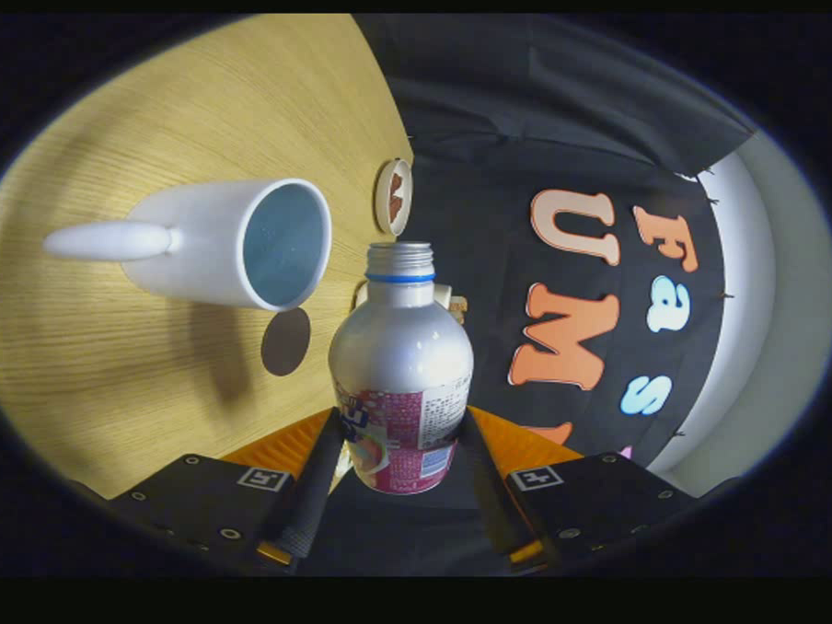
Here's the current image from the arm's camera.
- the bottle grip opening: 6 cm.
